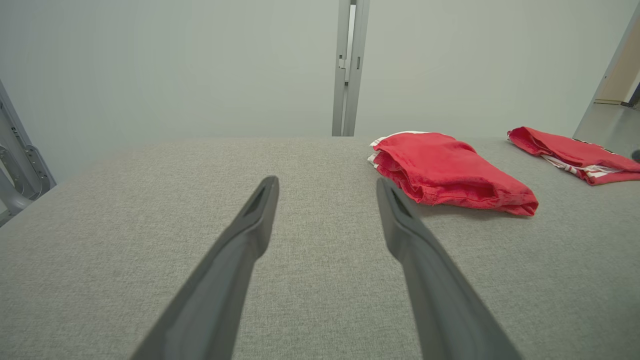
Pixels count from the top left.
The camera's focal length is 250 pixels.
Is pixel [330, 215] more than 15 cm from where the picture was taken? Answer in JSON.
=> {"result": true}
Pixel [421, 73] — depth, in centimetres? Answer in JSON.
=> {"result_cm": 76.7}
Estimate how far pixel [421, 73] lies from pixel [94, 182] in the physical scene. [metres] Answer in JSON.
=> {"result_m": 0.844}
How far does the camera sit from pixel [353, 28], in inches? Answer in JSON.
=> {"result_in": 27.2}
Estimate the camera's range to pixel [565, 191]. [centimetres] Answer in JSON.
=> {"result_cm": 35.6}
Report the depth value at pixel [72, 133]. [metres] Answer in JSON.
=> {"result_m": 0.750}
